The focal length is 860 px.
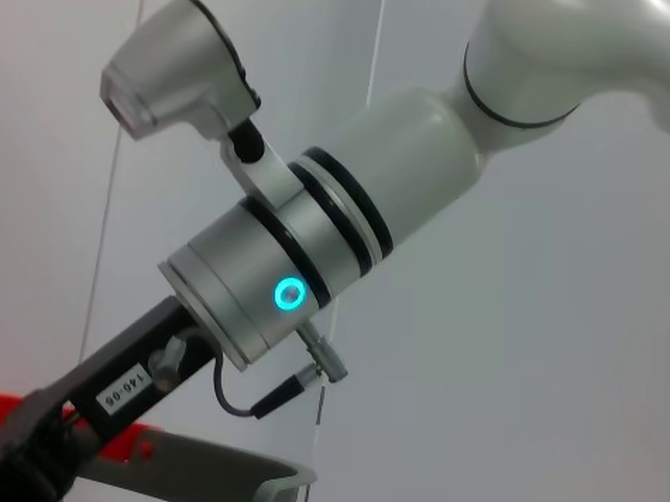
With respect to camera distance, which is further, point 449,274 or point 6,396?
point 449,274

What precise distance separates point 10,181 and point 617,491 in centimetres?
62.6

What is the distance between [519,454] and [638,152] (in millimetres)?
329

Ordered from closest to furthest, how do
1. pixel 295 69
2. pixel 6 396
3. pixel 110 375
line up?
pixel 110 375 < pixel 6 396 < pixel 295 69

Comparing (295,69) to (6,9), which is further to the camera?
(295,69)

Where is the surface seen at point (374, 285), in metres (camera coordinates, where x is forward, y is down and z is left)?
(0.964, 0.039, -0.044)

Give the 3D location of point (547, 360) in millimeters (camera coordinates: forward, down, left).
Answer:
(884, 112, -217)

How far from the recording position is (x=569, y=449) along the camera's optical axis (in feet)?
2.828

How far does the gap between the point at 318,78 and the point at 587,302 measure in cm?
35.9

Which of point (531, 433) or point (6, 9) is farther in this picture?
point (531, 433)

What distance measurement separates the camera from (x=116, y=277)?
25.54 inches

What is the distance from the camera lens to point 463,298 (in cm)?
92.6

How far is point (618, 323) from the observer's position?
0.866m

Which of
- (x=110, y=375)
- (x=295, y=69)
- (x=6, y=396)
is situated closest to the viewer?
(x=110, y=375)

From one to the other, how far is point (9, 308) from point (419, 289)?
1.612ft

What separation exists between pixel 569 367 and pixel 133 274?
1.497 ft

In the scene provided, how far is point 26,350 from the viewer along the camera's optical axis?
57.7 cm

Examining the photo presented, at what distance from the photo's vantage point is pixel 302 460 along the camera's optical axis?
936mm

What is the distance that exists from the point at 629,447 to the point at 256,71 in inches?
20.02

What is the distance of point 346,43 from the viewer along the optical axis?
3.108 ft

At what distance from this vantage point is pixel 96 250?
62.8 centimetres

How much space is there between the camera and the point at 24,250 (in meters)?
0.569

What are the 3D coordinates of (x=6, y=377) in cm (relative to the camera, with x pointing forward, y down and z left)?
(56.3, 8.3, 21.7)
